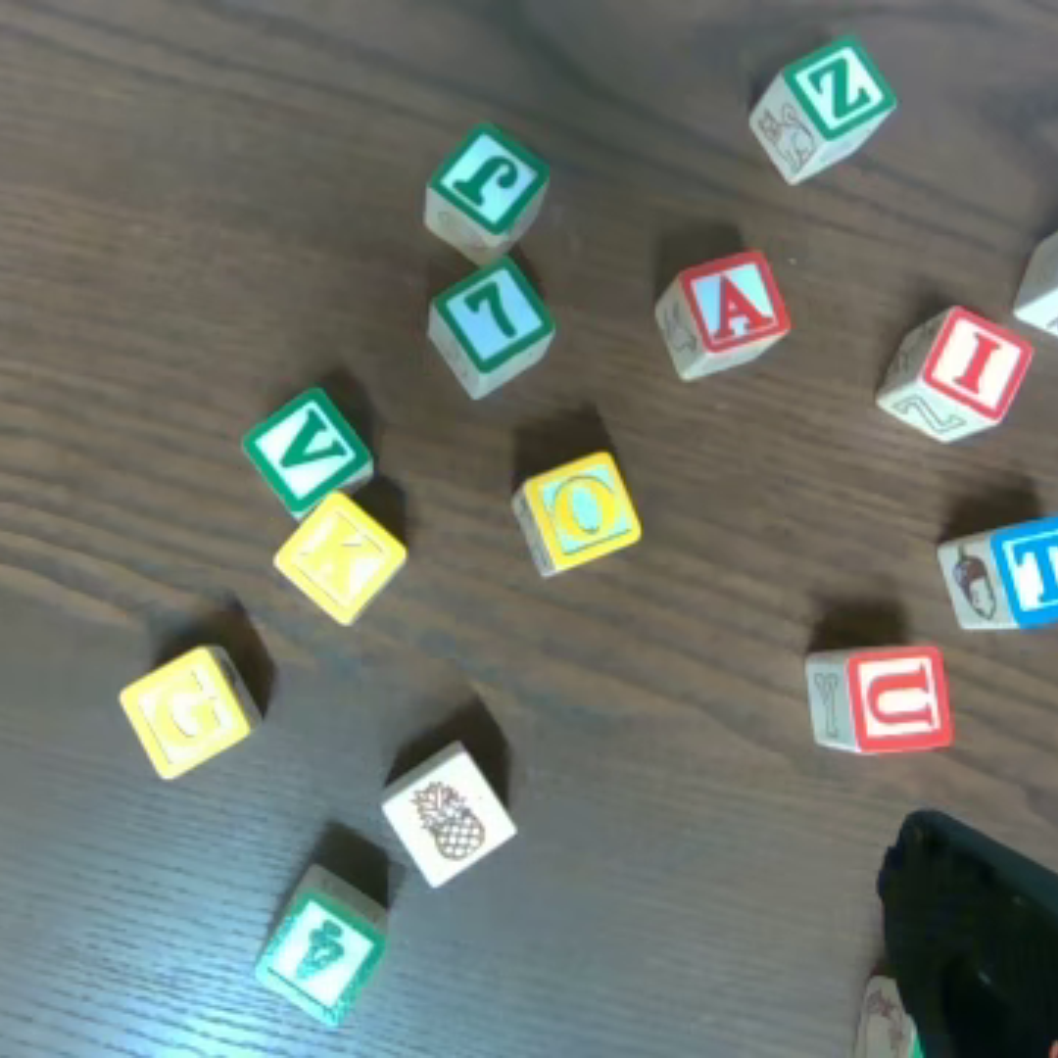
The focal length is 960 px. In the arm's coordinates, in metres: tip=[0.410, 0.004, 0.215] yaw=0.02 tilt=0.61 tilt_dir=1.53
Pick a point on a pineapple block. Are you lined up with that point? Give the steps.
Pineapple block: pixel (451, 821)
Spot straight below the gripper: (381, 733)
Offset right in the picture: about 0.021 m
Offset up in the picture: about -0.023 m
Picture right, in the arm's axes = (cos(yaw), sin(yaw)) = (cos(0.02), sin(0.02)) = (1.000, 0.020)
Picture up, in the arm's axes = (-sin(yaw), cos(yaw)) = (-0.020, 1.000)
Move = offset right * picture right + offset up * picture up = 0.021 * (1.000, 0.020) + (-0.023) * (-0.020, 1.000) = (0.021, -0.023) m
Target = tip + move = (0.410, 0.004) + (0.021, -0.023) = (0.431, -0.019) m
Distance to move = sqrt(0.021^2 + (-0.023)^2) = 0.031 m
Lined up (within 0.02 m)? 0.031 >= 0.02, so no
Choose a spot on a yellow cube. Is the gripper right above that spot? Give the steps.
Yellow cube: pixel (339, 559)
Spot straight below the gripper: (381, 733)
Offset right in the picture: about -0.014 m
Offset up in the picture: about 0.054 m
Picture right, in the arm's axes = (cos(yaw), sin(yaw)) = (cos(0.02), sin(0.02)) = (1.000, 0.020)
Picture up, in the arm's axes = (-sin(yaw), cos(yaw)) = (-0.020, 1.000)
Move = offset right * picture right + offset up * picture up = -0.014 * (1.000, 0.020) + 0.054 * (-0.020, 1.000) = (-0.015, 0.054) m
Target = tip + move = (0.410, 0.004) + (-0.015, 0.054) = (0.395, 0.058) m
Distance to move = sqrt((-0.015)^2 + 0.054^2) = 0.056 m
Lined up (within 0.02 m)? 0.056 >= 0.02, so no
